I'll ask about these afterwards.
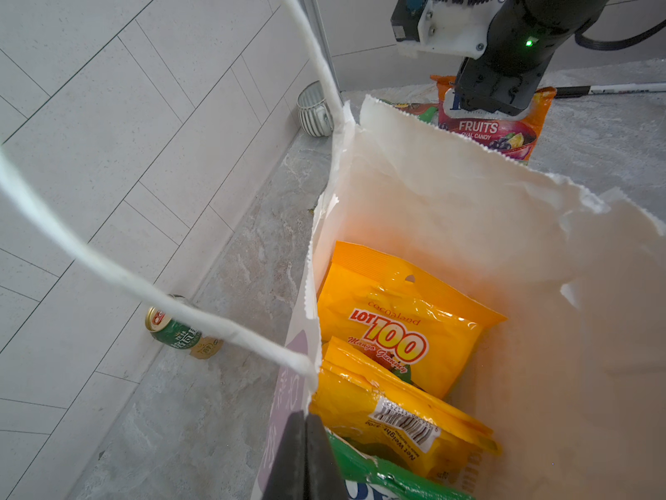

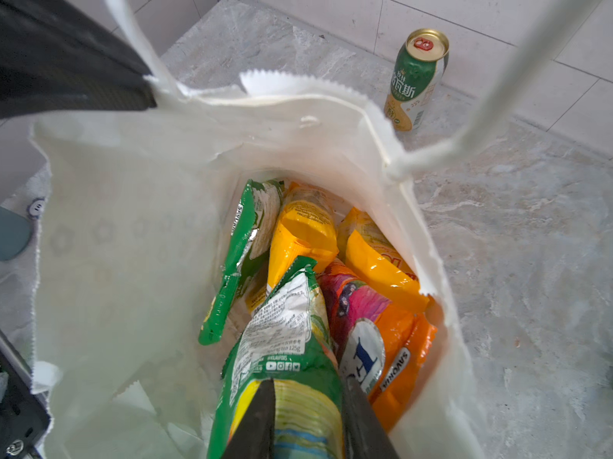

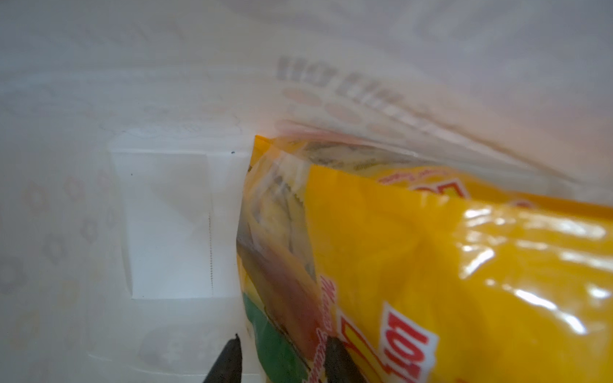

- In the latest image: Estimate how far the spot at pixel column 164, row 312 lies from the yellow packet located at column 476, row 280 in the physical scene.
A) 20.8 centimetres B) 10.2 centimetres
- A
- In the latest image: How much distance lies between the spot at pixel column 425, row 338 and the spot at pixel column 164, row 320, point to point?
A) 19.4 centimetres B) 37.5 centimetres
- A
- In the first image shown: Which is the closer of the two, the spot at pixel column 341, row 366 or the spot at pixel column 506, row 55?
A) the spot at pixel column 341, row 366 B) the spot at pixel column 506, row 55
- A
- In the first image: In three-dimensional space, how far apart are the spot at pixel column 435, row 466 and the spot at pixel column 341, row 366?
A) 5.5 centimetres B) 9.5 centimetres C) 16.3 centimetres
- B
